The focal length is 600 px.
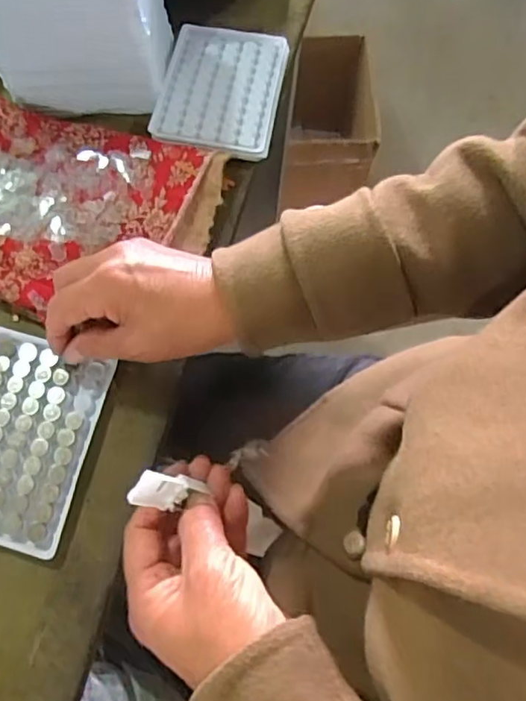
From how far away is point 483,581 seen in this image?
21.6 cm

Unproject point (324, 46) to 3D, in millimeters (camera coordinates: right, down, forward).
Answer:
(111, -554, 1045)

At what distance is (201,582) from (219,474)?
7.2cm

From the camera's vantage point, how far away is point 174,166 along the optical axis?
0.43 metres

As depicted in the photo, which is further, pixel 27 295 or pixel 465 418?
pixel 27 295

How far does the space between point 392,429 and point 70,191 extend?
11.34 inches

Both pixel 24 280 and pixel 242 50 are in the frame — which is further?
pixel 242 50

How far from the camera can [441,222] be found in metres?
0.33

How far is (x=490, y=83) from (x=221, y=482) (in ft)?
5.00

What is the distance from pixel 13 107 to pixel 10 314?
172mm

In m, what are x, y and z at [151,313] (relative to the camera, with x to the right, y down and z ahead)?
(-0.065, -0.022, 0.338)

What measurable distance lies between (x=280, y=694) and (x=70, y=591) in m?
0.15

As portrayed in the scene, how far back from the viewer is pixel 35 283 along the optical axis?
39.7 cm

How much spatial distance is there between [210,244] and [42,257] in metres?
0.12

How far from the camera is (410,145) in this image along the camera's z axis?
1.59 metres

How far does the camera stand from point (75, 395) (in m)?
0.39

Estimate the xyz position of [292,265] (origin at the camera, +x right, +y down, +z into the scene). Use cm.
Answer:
(1.5, -4.9, 33.2)

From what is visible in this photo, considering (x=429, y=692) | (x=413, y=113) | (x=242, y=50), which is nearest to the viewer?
(x=429, y=692)

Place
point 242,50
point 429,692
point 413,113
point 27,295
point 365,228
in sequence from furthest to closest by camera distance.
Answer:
point 413,113 > point 242,50 > point 27,295 > point 365,228 > point 429,692

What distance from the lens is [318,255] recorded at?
32.8 centimetres

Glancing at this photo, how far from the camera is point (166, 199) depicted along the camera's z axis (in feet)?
1.41

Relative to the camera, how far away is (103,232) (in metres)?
0.42

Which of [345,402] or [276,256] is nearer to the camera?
[276,256]
